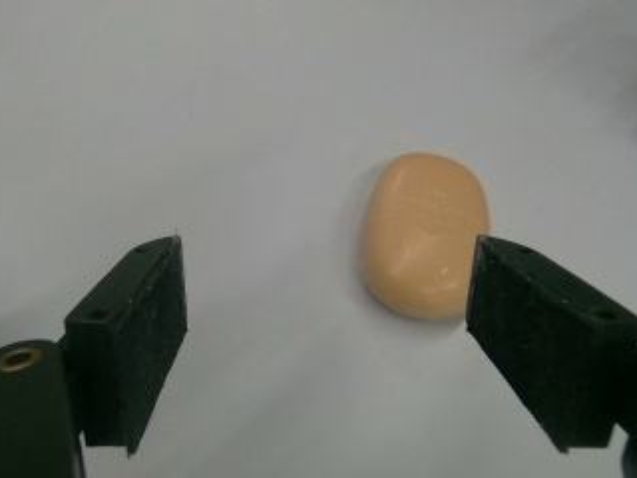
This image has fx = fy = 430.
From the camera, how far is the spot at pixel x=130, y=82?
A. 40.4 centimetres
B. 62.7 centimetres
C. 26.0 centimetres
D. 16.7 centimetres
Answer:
C.
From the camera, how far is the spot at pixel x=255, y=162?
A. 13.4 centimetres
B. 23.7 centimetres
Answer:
B.
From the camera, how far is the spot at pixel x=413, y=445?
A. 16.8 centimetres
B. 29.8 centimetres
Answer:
A.
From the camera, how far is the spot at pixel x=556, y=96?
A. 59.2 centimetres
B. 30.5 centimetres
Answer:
B.
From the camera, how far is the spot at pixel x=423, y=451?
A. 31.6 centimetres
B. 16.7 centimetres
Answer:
B.
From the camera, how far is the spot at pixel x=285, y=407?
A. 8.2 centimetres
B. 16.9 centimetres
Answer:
B.
